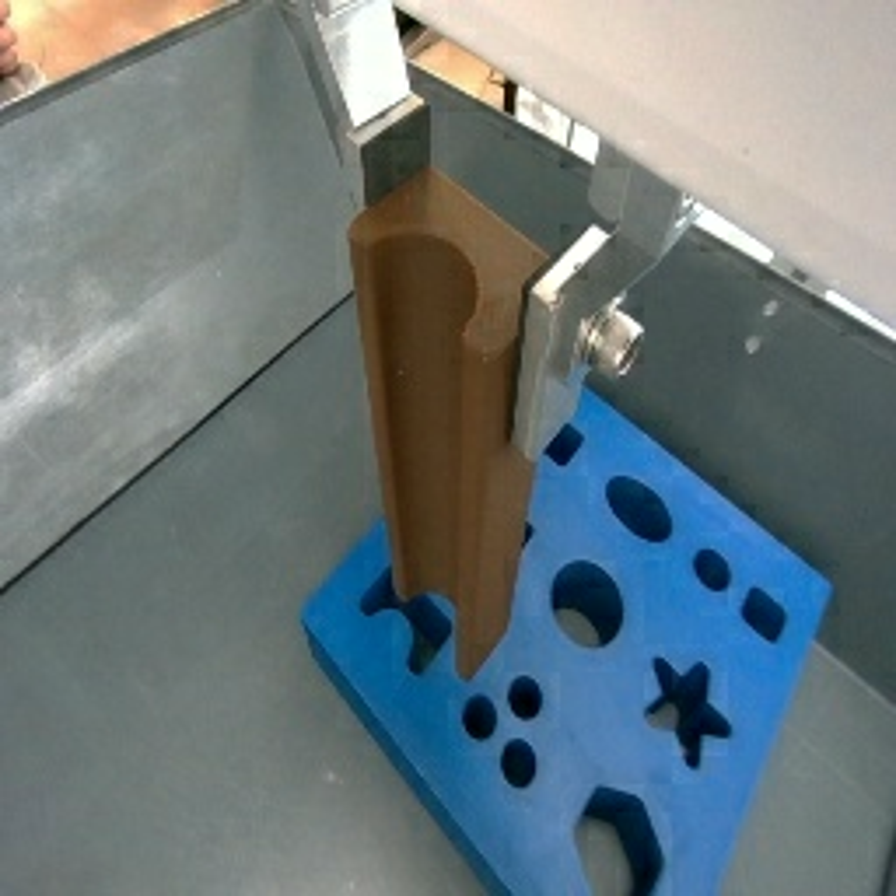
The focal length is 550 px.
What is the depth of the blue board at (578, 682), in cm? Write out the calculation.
True size ≈ 24.5 cm
Edge pixels: (426, 799), (771, 537)
Apparent size = √((771 - 426)² + (799 - 537)²) = 433 px
Distance from the camera = focal length · true size / apparent size = 550 · 24.5 / 433 = 31.1 cm
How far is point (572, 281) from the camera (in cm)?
10.6
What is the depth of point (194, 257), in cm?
44.9
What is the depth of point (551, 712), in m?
0.292
